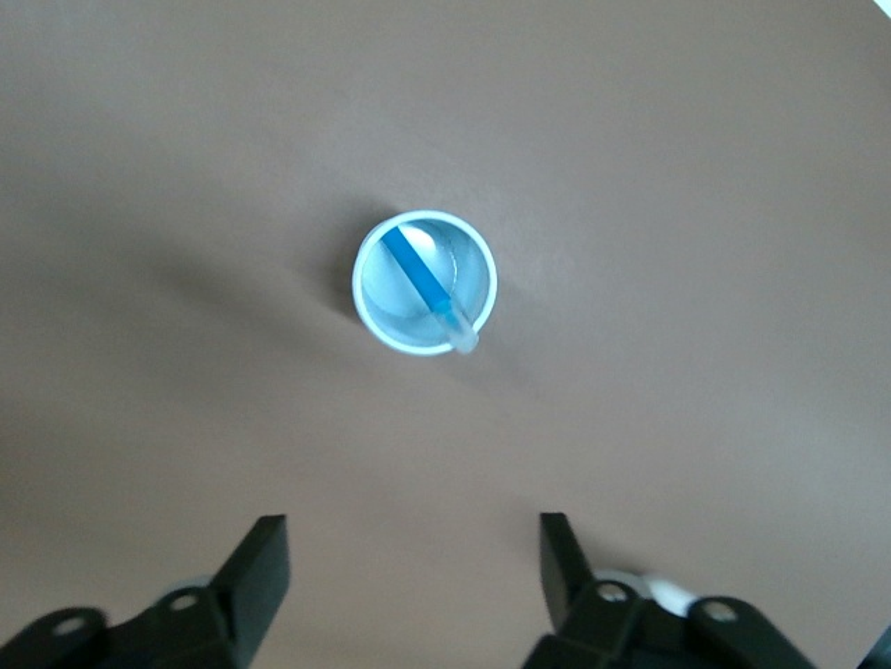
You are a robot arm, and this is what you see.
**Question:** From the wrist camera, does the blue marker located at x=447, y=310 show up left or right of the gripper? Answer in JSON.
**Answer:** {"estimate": "right"}

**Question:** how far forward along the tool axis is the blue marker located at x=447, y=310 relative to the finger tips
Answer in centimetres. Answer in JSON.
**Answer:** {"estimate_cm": 18.3}

